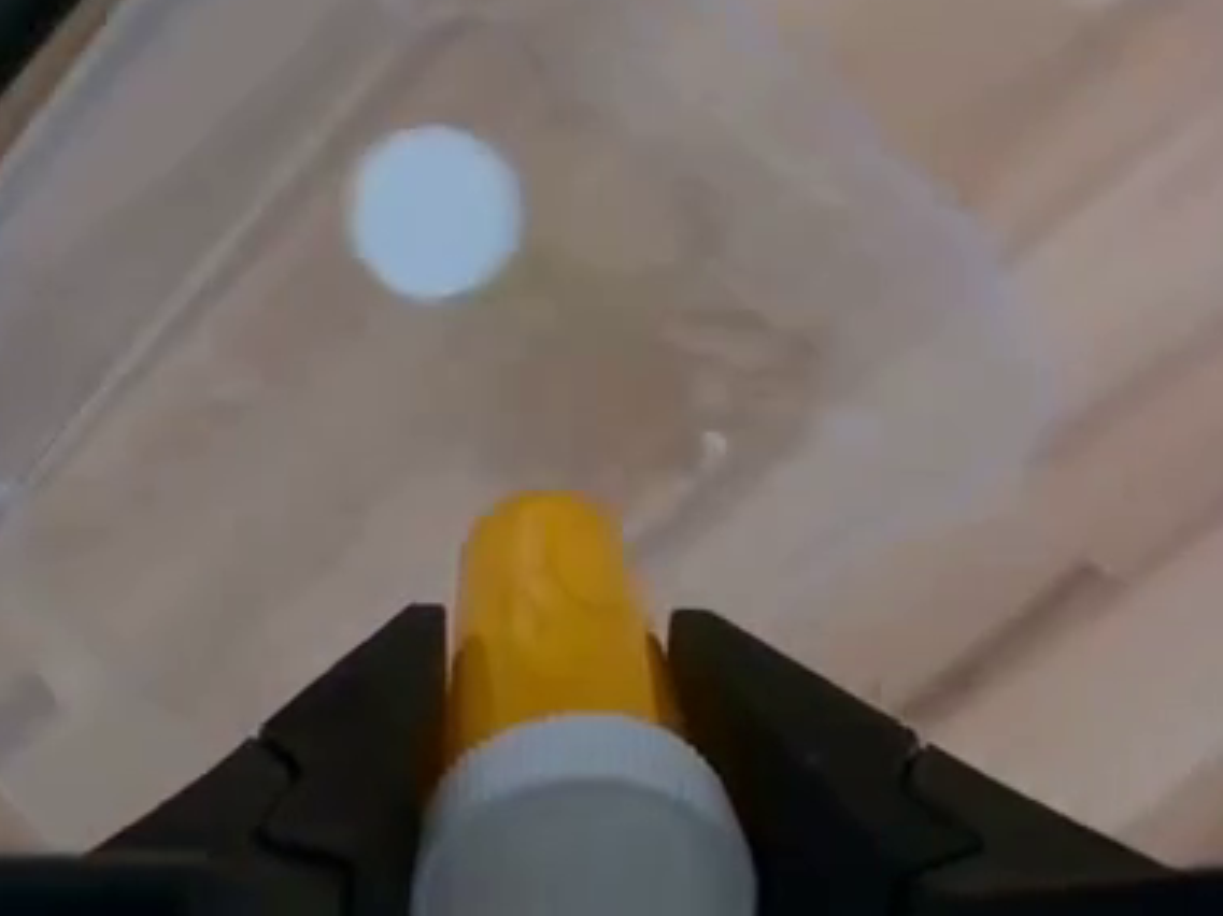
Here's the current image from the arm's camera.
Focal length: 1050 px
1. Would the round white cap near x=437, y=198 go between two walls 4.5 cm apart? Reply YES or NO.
YES.
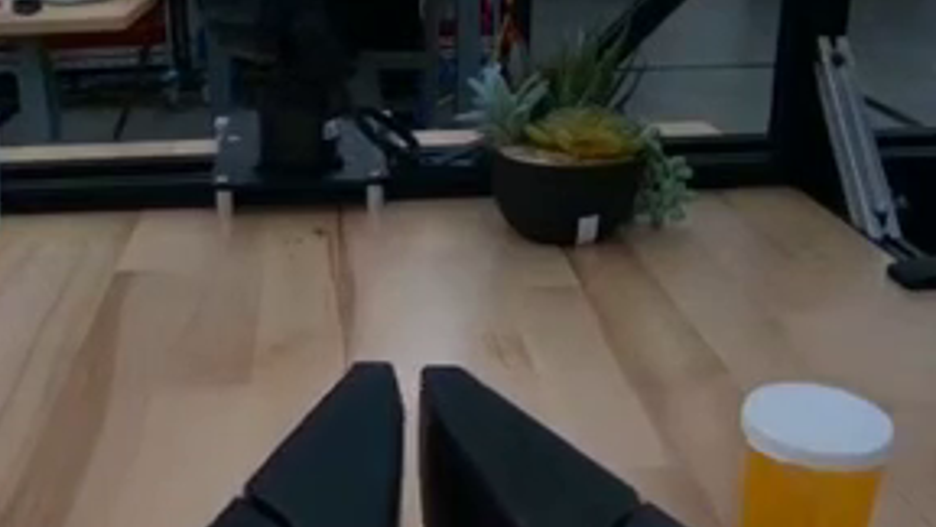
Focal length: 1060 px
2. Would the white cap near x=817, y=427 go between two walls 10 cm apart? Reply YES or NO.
YES.
